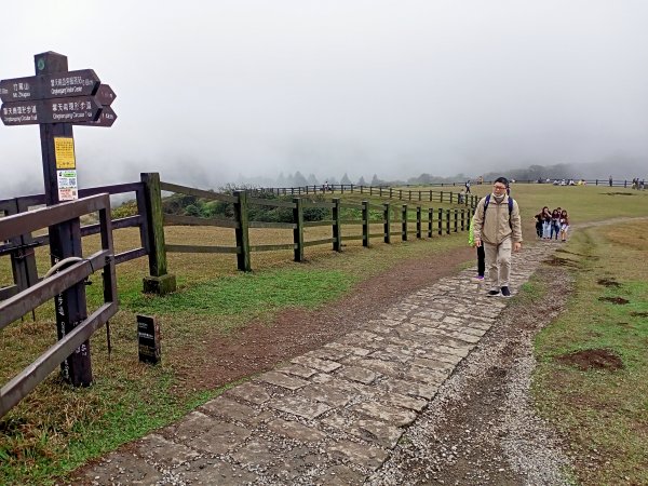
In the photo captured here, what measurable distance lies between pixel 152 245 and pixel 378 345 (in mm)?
3279

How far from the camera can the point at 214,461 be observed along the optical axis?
2.85 meters

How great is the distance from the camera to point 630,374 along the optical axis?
4266mm

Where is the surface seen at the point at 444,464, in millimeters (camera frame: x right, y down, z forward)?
(765, 1410, 2986)

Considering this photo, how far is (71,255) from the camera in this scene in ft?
11.3

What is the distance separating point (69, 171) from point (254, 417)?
2.35m

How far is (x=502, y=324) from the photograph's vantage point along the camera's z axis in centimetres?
604

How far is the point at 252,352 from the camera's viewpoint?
15.4 ft

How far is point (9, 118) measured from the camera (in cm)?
367

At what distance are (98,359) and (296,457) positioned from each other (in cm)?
212

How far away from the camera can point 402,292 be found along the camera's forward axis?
780cm

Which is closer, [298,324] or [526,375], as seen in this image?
[526,375]

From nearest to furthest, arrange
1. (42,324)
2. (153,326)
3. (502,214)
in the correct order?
(153,326)
(42,324)
(502,214)

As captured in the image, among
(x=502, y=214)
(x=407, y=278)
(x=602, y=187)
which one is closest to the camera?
(x=502, y=214)

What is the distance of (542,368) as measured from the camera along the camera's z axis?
14.8 ft

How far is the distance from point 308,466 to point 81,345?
6.09 feet

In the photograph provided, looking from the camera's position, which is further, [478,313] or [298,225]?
[298,225]

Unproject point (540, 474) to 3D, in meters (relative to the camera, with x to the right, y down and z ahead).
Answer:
(1.32, 1.41, 2.87)

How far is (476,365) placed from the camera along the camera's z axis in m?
4.64

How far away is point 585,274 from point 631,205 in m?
39.9

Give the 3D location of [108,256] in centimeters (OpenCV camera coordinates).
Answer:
(-171, 11, 372)

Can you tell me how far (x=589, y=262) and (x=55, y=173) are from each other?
11.9m

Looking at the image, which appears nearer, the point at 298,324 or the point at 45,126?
the point at 45,126
